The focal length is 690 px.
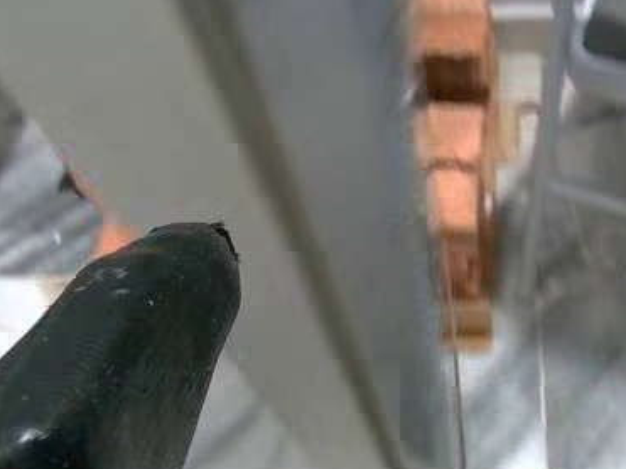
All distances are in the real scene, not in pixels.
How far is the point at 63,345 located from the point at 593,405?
2.598 feet

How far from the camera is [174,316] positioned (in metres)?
0.08

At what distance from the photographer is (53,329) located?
0.07 meters

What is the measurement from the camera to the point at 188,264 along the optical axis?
0.287ft

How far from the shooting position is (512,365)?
80.6cm

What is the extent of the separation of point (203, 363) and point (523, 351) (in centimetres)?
77.9

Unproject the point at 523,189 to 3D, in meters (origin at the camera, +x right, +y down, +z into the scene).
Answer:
(0.302, -0.064, 0.953)

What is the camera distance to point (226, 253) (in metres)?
0.10

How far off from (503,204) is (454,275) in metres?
0.20

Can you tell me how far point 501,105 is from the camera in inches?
41.52

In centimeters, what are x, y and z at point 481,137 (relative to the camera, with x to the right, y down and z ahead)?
(20.0, -11.5, 79.3)

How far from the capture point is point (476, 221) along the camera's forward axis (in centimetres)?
73.0

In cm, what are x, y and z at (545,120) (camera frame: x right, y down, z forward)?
(23.3, -11.4, 66.2)

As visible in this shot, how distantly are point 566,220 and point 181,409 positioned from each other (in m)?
0.88

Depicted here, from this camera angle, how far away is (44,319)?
7.5 centimetres

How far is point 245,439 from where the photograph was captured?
83.7 cm
